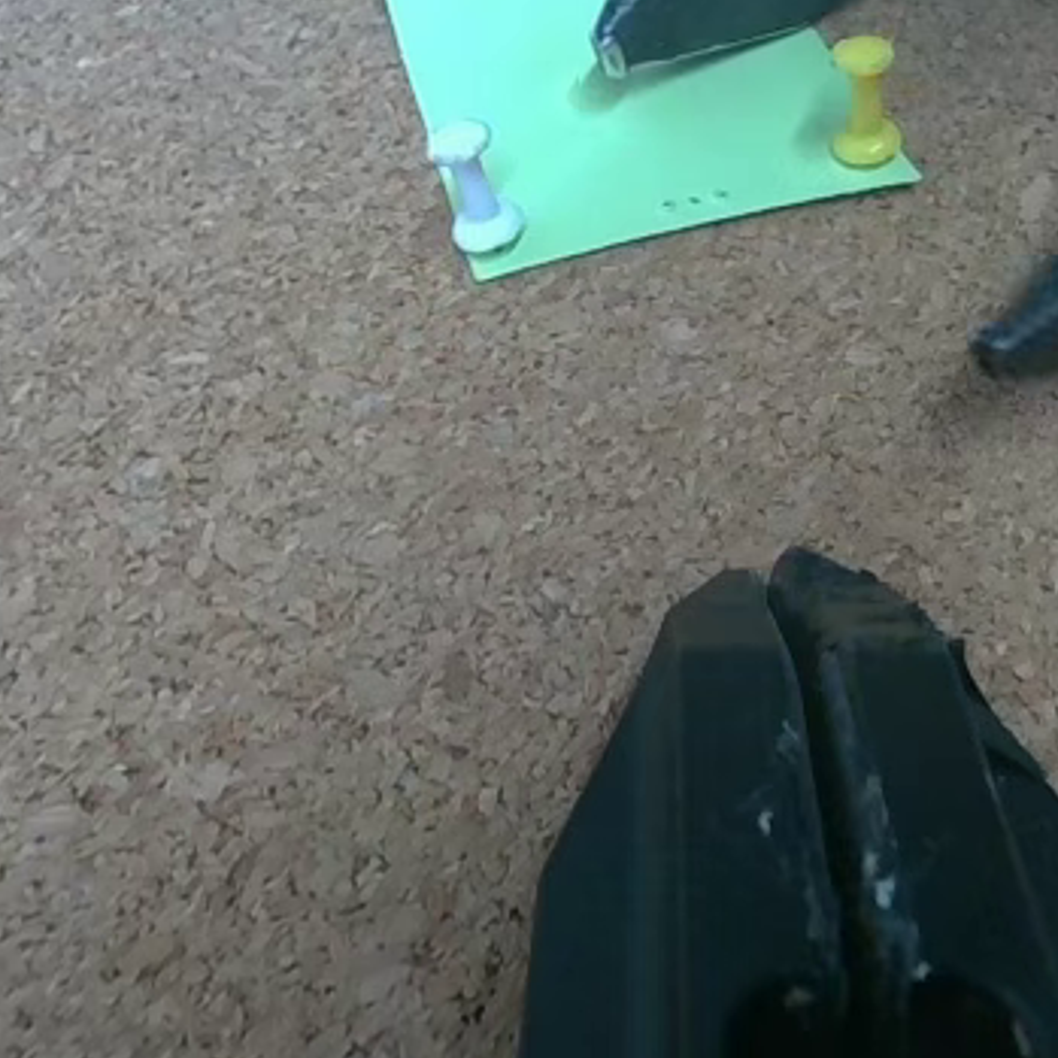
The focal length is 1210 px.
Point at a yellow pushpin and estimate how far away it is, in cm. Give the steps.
Position in the image: (868, 140)
Edge pixels: (867, 37), (867, 168)
Span in the image = 168 − 37 = 131 px
Real span ≈ 1.4 cm
Depth = focal length × real span / span in the image = 1210 × 1.4 / 131 = 12.9 cm
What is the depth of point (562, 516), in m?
0.11
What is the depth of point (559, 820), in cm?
9.6
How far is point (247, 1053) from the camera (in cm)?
8.7
